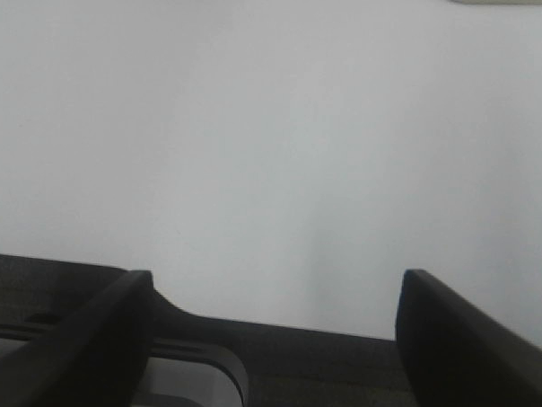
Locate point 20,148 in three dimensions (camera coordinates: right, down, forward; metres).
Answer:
(-0.163, -0.036, 0.296)

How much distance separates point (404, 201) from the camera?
0.28m

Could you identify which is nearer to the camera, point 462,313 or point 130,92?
point 462,313

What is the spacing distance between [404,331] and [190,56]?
0.782 feet

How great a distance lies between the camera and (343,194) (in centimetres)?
28.6

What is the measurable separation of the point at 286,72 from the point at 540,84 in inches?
6.41

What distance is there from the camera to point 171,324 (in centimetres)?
28.4

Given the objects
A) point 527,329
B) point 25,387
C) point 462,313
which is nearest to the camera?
point 25,387

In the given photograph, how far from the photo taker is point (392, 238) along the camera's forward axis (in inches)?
11.10

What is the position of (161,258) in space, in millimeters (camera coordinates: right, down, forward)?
(-69, 34, 287)

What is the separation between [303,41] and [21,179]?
204 millimetres

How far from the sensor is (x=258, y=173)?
289 millimetres

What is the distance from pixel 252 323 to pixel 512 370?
0.720 ft

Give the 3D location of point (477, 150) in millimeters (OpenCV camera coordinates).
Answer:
(131, -34, 284)

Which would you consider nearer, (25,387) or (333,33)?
(25,387)

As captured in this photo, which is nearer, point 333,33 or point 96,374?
point 96,374

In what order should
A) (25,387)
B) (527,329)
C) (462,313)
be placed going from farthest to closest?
(527,329)
(462,313)
(25,387)

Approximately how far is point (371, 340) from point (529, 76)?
196mm

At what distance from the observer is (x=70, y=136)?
0.969 ft

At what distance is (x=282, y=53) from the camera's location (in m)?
0.29

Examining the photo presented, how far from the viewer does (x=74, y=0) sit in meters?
0.30

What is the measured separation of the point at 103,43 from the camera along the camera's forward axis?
299 millimetres

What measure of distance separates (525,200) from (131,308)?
10.27 inches
